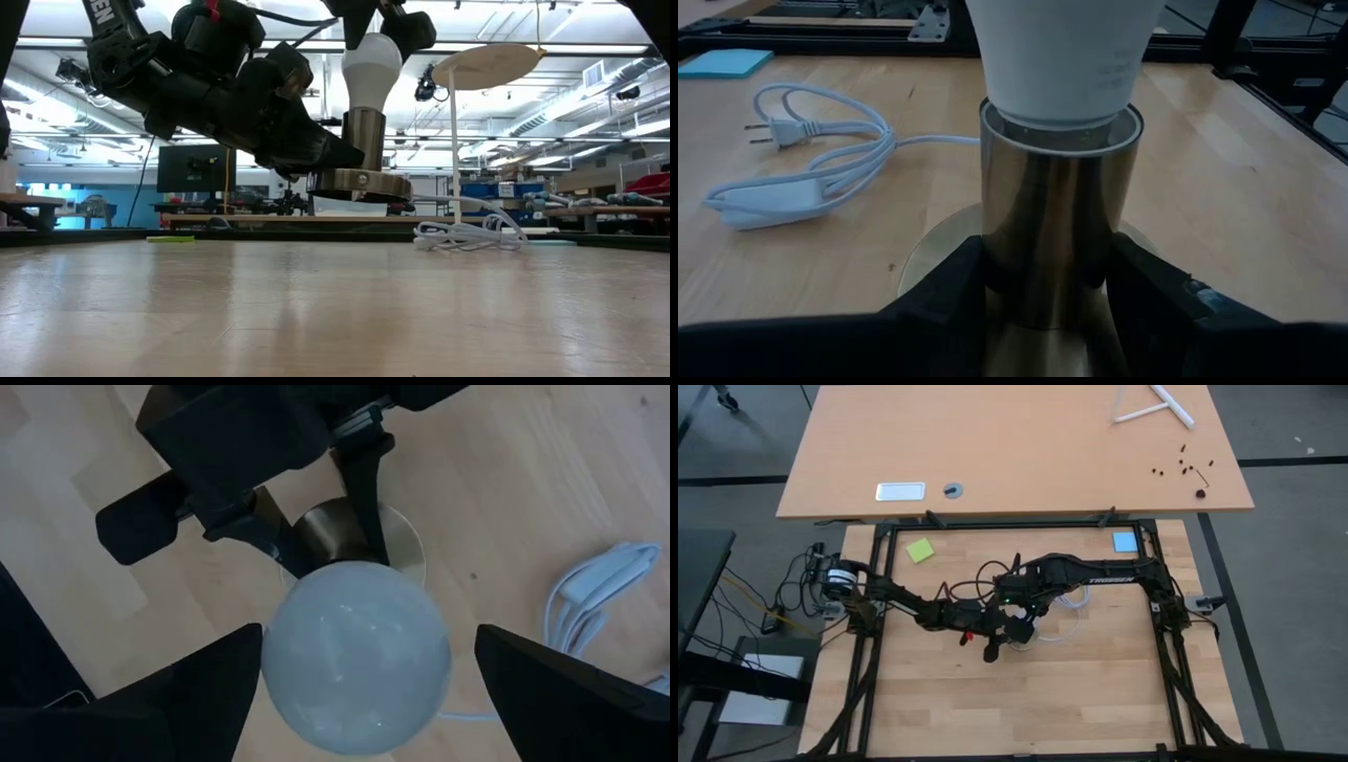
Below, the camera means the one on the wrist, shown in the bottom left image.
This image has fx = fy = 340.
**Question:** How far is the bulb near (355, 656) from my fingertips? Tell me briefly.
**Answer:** Distance is 1.2 centimetres.

